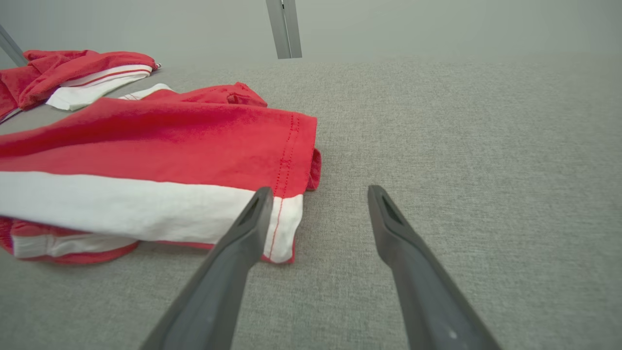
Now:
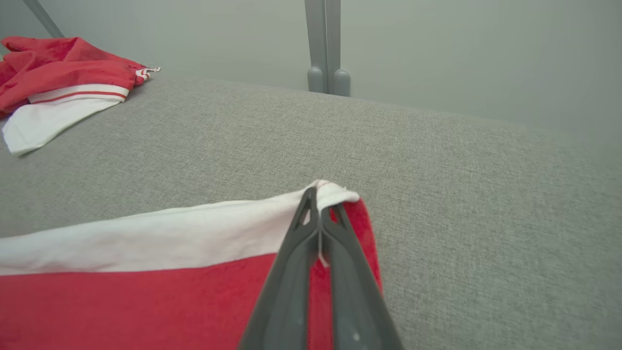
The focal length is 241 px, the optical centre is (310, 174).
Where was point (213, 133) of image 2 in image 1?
[229, 74]
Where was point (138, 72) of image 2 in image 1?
[153, 60]
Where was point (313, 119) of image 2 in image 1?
[296, 60]
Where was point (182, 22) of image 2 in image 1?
[164, 45]
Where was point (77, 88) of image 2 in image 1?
[107, 71]
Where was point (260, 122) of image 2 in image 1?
[261, 66]
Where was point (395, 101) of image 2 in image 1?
[349, 82]
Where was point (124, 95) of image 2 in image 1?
[149, 71]
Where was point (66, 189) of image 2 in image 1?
hidden
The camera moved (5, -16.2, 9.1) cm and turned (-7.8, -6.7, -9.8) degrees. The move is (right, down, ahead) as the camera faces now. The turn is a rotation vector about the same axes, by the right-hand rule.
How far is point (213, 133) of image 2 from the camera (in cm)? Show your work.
Match in image 1: (229, 74)
Lens distortion: small
With the camera's turn undone = (229, 74) rotated by (7.8, 6.7, 9.8) degrees = (276, 26)
Parallax in y = 26 - 133 = -107 px
Pixels from centre = 26 - 174 = -148 px
Depth = (focal length * move down - pixels from centre * move ahead) / parallax = (241 * (-16.2) - (-148) * 9.1) / (-107) = (-3904.2 - (-1346.8)) / (-107) = -2557.4 / (-107) = 23.9 cm
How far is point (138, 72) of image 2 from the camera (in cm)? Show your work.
Match in image 1: (153, 60)
Lens distortion: small
With the camera's turn undone = (153, 60) rotated by (7.8, 6.7, 9.8) degrees = (204, 2)
Parallax in y = 2 - 72 = -70 px
Pixels from centre = 2 - 174 = -172 px
Depth = (focal length * move down - pixels from centre * move ahead) / parallax = (241 * (-16.2) - (-172) * 9.1) / (-70) = (-3904.2 - (-1565.2)) / (-70) = -2339 / (-70) = 33.4 cm
